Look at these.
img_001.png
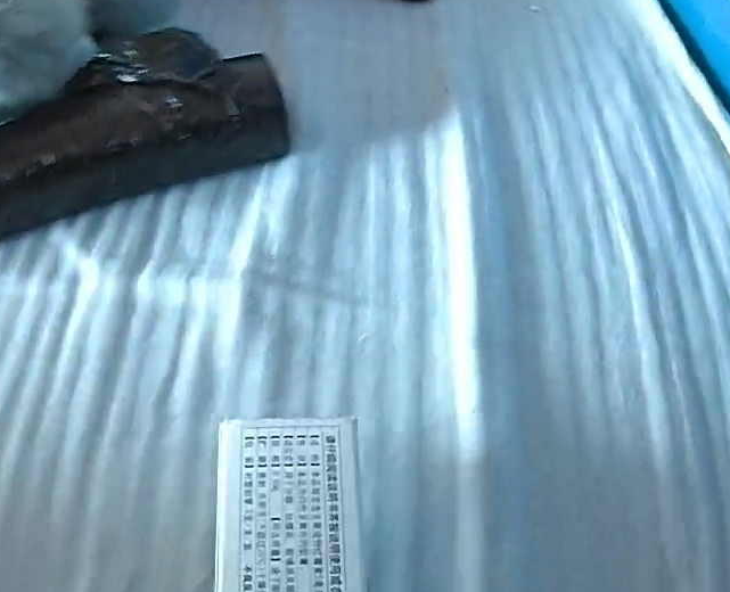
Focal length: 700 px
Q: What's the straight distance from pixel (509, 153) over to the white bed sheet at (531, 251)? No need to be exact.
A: Approximately 4 centimeters.
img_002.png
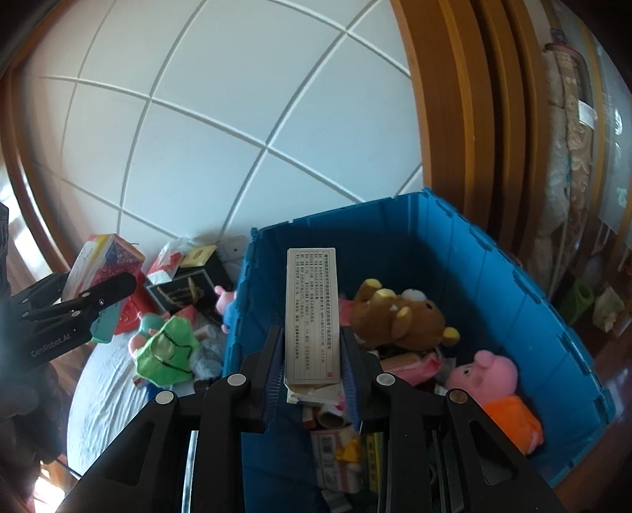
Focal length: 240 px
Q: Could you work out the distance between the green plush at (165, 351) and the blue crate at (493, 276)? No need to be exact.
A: Approximately 77 centimeters.
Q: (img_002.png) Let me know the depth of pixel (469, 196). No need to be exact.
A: Approximately 58 centimeters.
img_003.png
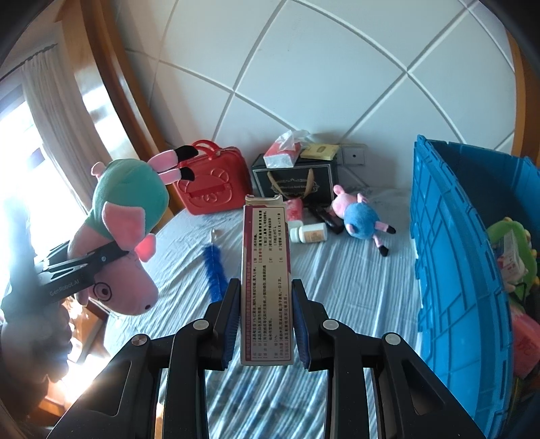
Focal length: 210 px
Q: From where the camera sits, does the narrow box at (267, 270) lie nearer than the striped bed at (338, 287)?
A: Yes.
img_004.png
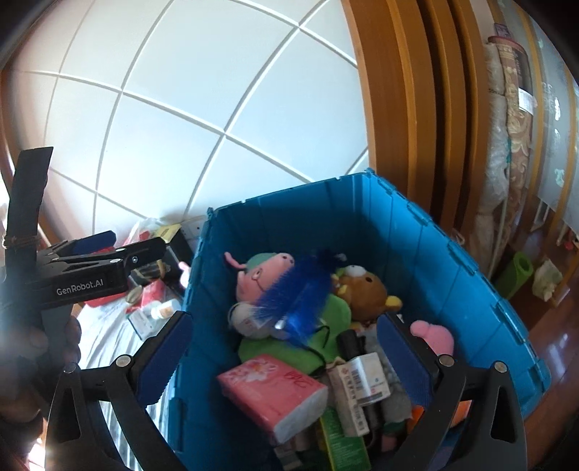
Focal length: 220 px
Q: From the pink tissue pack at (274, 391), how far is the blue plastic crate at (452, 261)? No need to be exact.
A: Approximately 29 centimeters.
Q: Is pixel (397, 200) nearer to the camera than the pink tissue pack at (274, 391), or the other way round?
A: The pink tissue pack at (274, 391).
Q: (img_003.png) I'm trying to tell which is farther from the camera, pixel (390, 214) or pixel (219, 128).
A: Pixel (219, 128).
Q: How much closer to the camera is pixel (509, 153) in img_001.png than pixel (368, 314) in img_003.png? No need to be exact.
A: 19 centimeters.
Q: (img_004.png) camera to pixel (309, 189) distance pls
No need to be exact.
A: Approximately 51 centimeters.
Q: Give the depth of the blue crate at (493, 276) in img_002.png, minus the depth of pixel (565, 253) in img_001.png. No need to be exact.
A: 10 centimeters.
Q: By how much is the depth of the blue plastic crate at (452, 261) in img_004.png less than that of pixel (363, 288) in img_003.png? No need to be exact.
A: 20 centimeters.
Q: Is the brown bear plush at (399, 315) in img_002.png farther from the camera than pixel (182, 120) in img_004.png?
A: No.
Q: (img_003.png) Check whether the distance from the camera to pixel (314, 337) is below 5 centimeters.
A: No.
